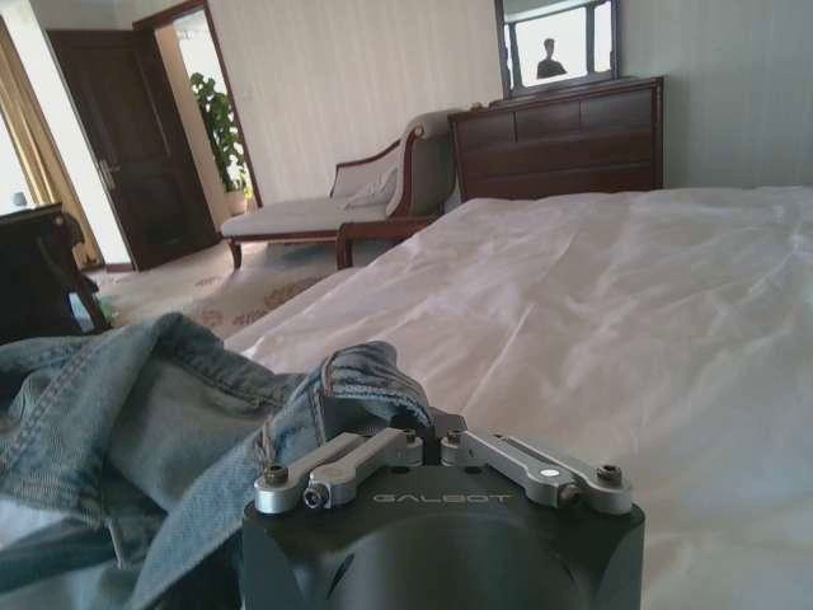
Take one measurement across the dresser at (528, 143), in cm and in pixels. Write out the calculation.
Real size ≈ 116.7 cm
Opposite edges: (454, 150), (662, 132)
Size in the image = √((662 − 454)² + (150 − 132)²) = 209 px
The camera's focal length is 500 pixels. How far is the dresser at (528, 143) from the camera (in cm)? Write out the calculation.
Depth = focal length × real size ÷ size in the image = 500 × 116.7 ÷ 209 = 279.2 cm
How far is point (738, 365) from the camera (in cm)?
53.6
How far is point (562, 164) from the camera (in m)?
2.863
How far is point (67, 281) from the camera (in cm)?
302.4
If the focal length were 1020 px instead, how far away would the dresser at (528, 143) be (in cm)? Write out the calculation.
Depth = focal length × real size ÷ size in the image = 1020 × 116.7 ÷ 209 = 569.5 cm
